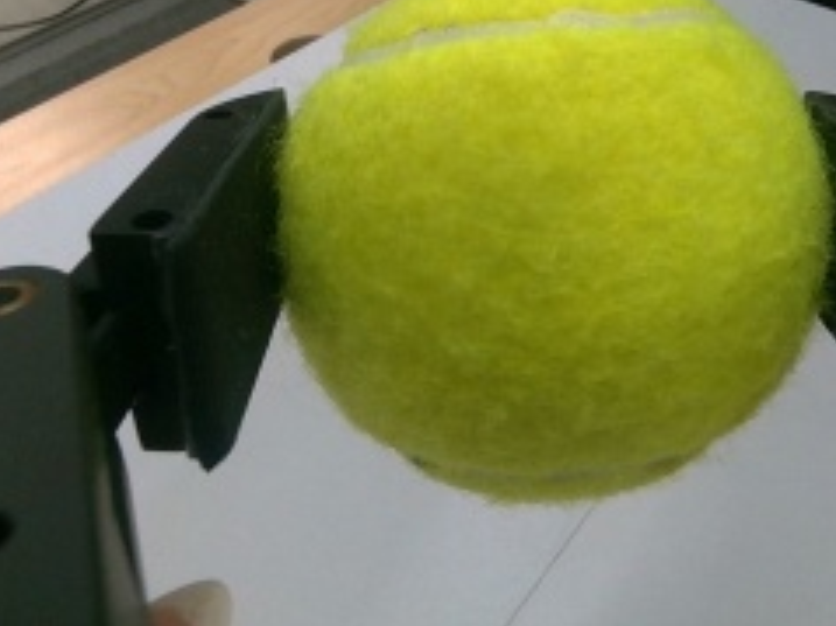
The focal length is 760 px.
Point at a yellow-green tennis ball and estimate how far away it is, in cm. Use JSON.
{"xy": [557, 204], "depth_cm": 7.8}
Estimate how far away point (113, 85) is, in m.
0.47
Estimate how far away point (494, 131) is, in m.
0.08
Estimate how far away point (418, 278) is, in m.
0.08
